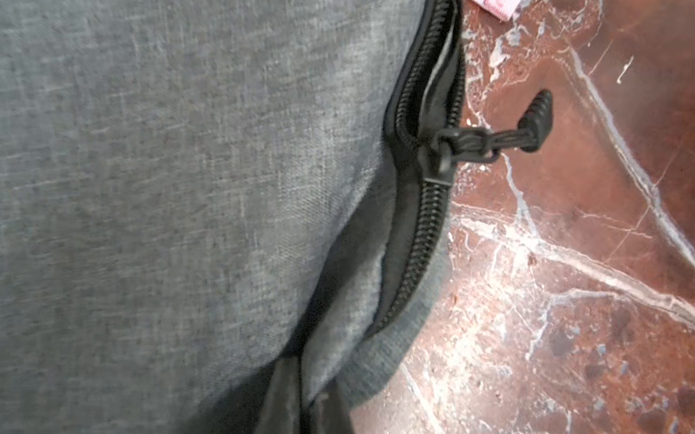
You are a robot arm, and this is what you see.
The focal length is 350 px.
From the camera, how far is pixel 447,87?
3.9 inches

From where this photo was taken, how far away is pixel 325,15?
3.5 inches

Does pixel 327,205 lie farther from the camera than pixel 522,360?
no

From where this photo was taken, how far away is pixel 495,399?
6.4 inches

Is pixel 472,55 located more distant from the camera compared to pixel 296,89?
yes

